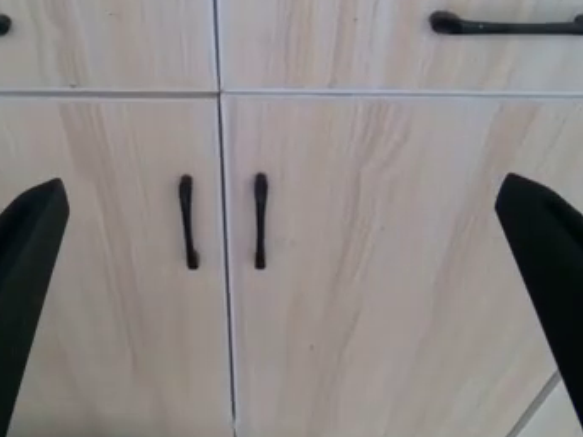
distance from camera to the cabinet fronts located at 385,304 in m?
0.635
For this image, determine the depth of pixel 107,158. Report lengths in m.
0.445
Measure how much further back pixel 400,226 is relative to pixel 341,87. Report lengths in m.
0.126
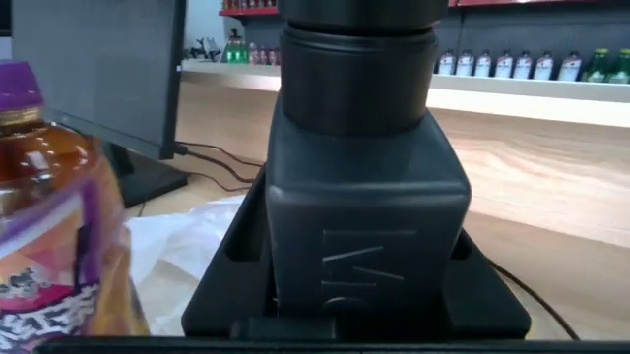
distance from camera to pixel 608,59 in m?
1.330
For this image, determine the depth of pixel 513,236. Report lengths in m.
0.412
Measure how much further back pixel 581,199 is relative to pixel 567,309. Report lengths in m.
0.087
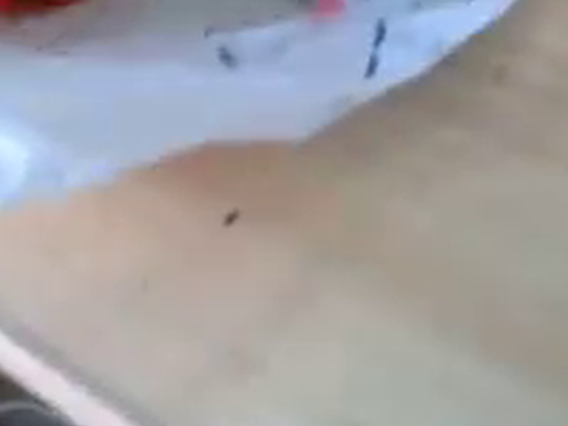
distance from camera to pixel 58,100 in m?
0.198
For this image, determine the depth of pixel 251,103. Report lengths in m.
0.208
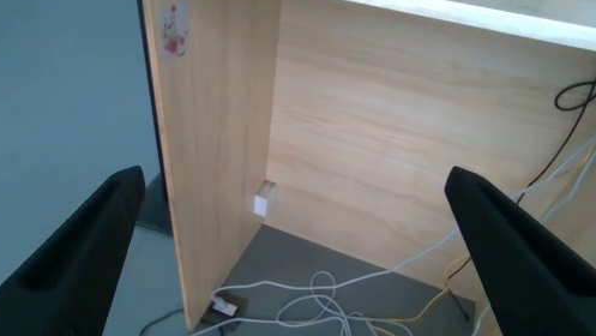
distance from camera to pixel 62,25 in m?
2.560
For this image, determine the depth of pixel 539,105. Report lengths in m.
0.939
